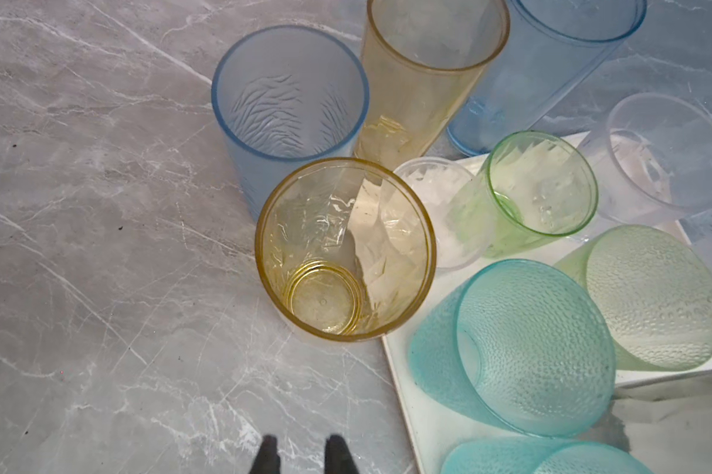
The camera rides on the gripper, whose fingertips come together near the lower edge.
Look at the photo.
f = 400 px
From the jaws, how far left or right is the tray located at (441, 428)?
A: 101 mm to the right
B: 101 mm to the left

A

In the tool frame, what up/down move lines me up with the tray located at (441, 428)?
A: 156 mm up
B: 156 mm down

B

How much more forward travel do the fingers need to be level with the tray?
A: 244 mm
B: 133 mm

B

